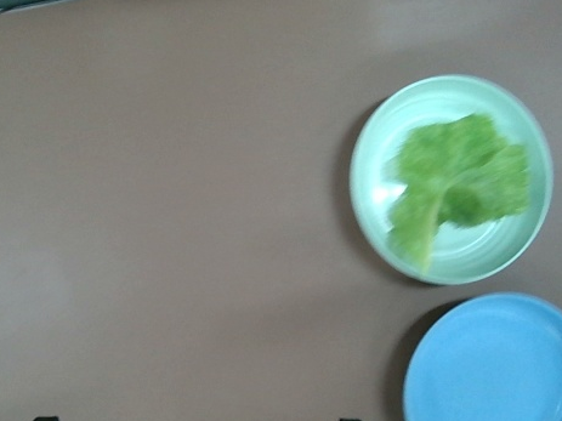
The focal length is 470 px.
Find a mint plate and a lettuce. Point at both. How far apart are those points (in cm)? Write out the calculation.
Mint plate: at (372, 202), depth ≈ 45.5 cm
Lettuce: at (455, 176), depth ≈ 45.3 cm
Offset in the image plane ≈ 8.5 cm
Depth offset = 45.5 − 45.3 = 0.2 cm
Distance = √(offset in the image plane² + depth offset²) = √(8.5² + 0.2²) = 8.5 cm
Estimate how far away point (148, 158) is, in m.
0.453
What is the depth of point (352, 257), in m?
0.469
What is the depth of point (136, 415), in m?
0.453
